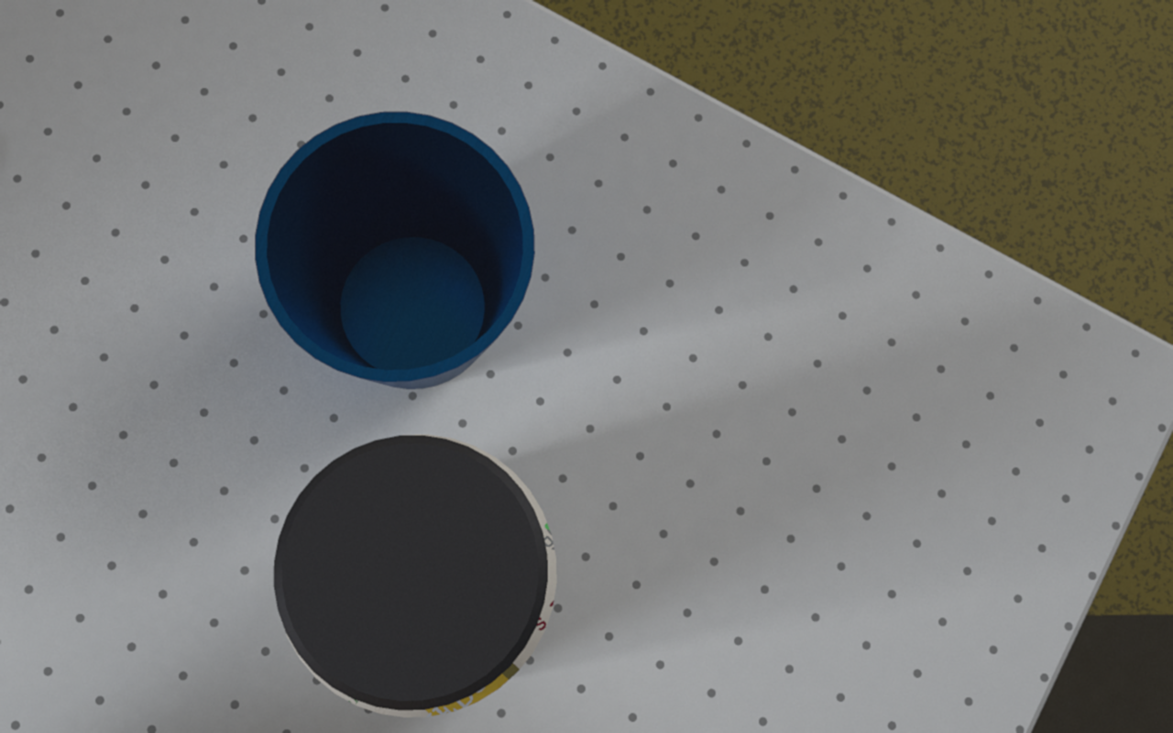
Checking: how far is the cup at x=395, y=248 from my camera right now?
Answer:
17.6 inches
Checking: how far is the jar at x=414, y=575 from my camera right now?
Answer:
11.8 inches
Checking: how far is the surface at x=400, y=157 from my camera right now?
Answer:
15.6 inches
Checking: how far is the surface at x=445, y=125 from my camera right now?
Answer:
14.8 inches
Checking: how far is the surface at x=1167, y=395 from my camera right now?
Answer:
18.0 inches
